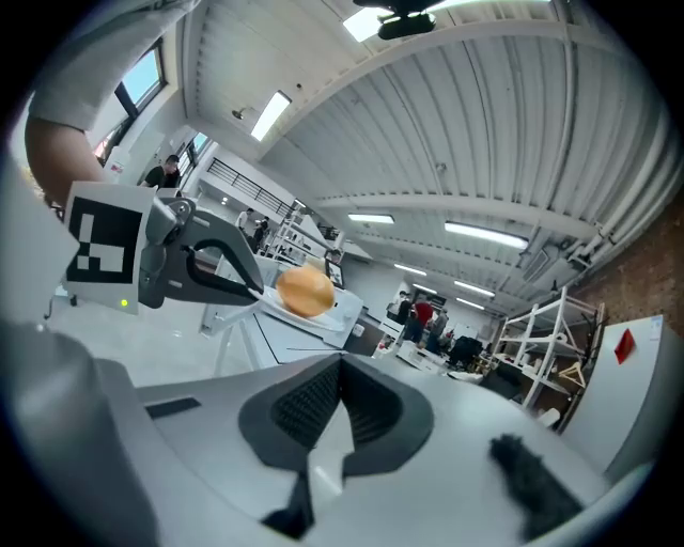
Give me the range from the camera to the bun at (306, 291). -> Somewhere near 189 mm.
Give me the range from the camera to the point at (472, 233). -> Somewhere near 1862 mm.
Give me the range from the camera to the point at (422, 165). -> Somewhere near 1724 mm.
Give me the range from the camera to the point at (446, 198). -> Somewhere near 1983 mm.
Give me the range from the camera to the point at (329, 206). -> Somewhere near 3812 mm.
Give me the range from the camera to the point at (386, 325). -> Somewhere near 2243 mm.
